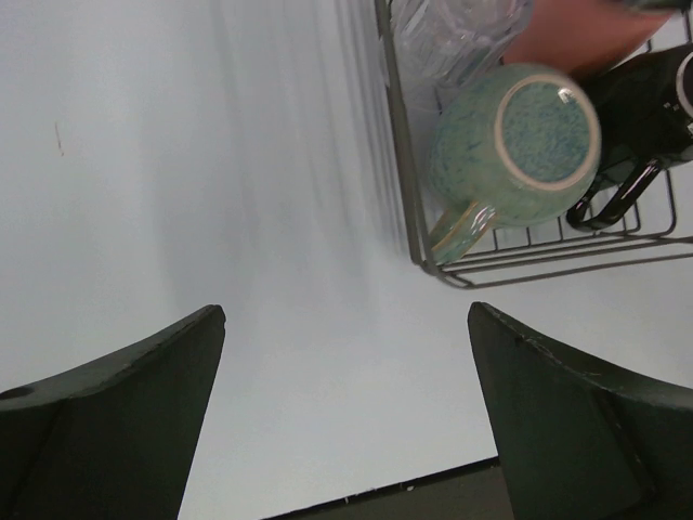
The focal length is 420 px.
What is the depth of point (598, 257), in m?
0.376
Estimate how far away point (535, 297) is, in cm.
36.6
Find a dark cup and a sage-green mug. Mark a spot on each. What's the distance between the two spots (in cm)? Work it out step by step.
Dark cup: at (641, 98), depth ≈ 25.7 cm
Sage-green mug: at (518, 140), depth ≈ 25.0 cm
Gap across the image ≈ 8.5 cm
Depth gap = 25.7 − 25.0 = 0.7 cm
Distance = √(gap across the image² + depth gap²) = √(8.5² + 0.7²) = 8.5 cm
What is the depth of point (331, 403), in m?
0.336
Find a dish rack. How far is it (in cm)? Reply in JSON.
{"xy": [552, 249], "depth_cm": 36.9}
